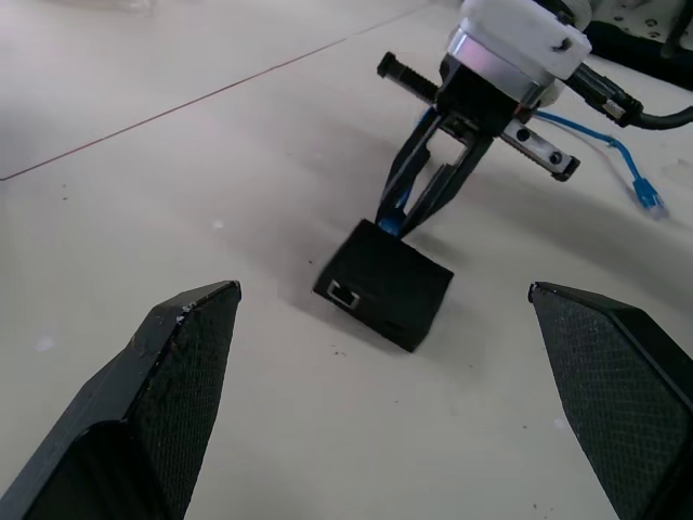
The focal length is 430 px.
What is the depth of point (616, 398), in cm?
7.0
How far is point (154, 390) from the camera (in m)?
0.06
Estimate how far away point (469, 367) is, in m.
0.20
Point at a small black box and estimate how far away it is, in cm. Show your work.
Position in the image: (376, 278)
Opposite edges: (336, 253), (434, 314)
Size in the image = √((434 − 336)² + (314 − 253)²) = 115 px
Real size ≈ 5.5 cm
Distance from the camera = focal length × real size / size in the image = 430 × 5.5 / 115 = 20.6 cm
